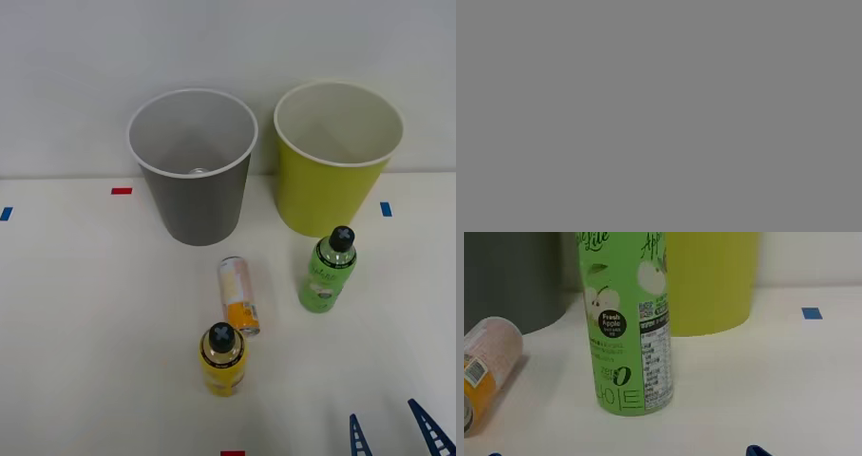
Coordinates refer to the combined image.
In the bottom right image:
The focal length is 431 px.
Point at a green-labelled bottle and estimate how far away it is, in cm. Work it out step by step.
Location: (622, 283)
Edges: (580, 273), (666, 265)
Size in the image = √((666 − 580)² + (273 − 265)²) = 86 px
Physical size ≈ 6.1 cm
Distance = focal length × physical size ÷ size in the image = 431 × 6.1 ÷ 86 = 30.6 cm
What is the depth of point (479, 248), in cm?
45.6
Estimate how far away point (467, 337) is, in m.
0.38
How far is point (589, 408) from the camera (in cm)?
35.3
